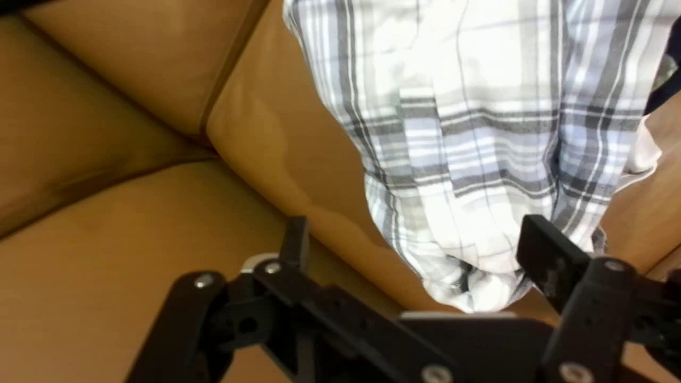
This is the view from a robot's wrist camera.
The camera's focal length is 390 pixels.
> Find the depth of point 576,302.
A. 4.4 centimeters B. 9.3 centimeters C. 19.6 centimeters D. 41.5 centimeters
B
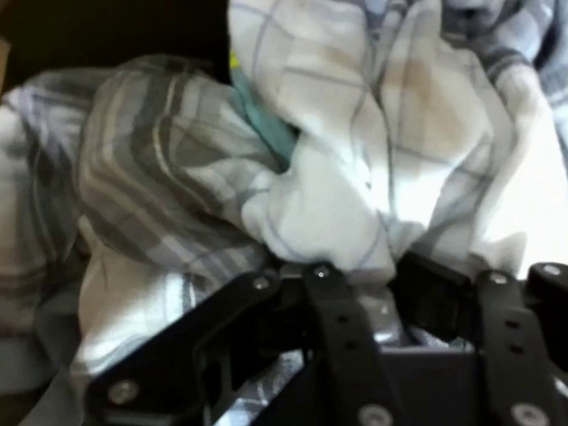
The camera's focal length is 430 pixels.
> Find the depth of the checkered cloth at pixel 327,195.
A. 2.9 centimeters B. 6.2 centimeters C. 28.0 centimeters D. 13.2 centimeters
D
